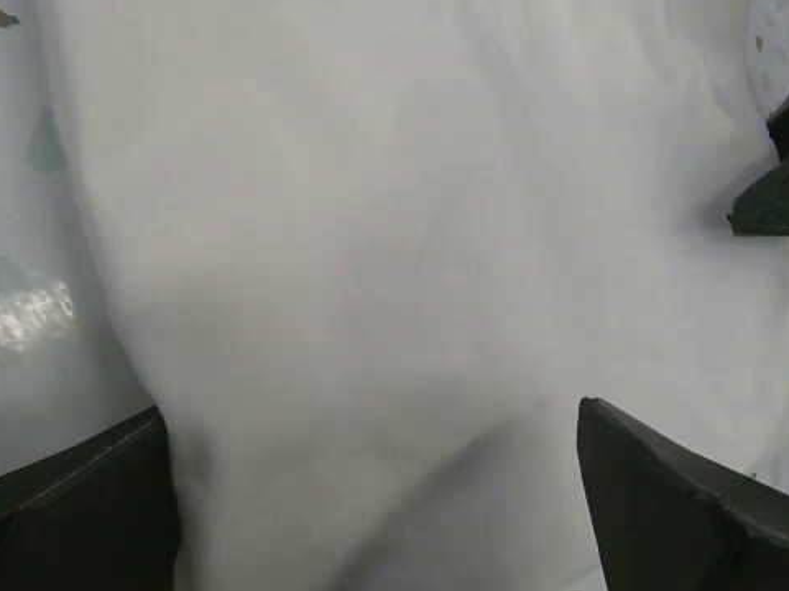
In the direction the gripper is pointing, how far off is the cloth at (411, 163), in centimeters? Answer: 7.5 centimeters in the pointing direction.
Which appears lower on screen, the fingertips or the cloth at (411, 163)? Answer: The fingertips are lower in the photo.
